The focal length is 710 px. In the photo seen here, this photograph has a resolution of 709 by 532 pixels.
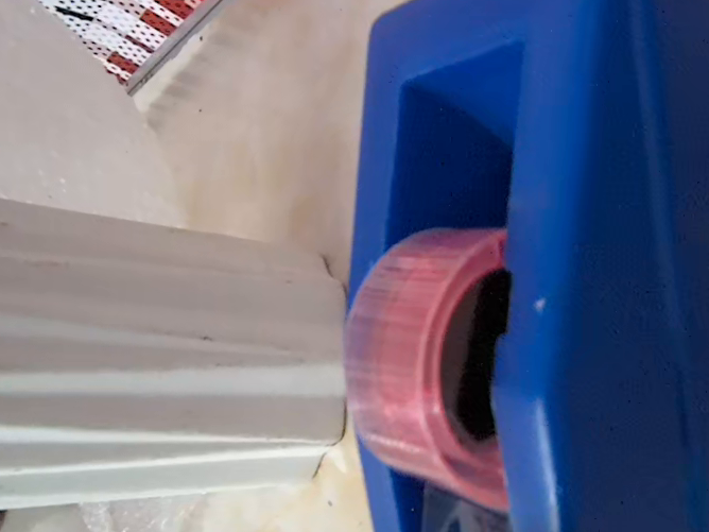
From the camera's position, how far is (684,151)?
90mm

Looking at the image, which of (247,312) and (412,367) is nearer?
(412,367)

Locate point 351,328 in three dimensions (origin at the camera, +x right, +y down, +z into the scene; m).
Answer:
(0.001, 0.009, 0.106)

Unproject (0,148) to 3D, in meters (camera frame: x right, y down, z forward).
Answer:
(-0.121, -0.039, 0.303)

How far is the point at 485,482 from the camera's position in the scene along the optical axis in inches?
3.71

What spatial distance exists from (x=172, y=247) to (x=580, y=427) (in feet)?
0.57

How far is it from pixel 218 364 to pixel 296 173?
0.351 feet

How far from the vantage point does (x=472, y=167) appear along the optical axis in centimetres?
12.4

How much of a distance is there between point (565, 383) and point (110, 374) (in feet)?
0.51

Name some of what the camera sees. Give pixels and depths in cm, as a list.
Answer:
- blue tape dispenser [623,217]: 8.7 cm

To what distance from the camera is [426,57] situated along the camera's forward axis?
116mm

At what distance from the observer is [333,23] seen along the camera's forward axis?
0.995 feet

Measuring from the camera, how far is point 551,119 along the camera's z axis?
0.09 meters

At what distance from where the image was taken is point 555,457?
0.273 ft

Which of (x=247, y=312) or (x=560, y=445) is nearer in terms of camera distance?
(x=560, y=445)

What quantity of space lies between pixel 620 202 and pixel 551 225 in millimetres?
10

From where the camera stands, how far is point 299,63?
325 mm

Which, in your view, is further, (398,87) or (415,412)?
(398,87)
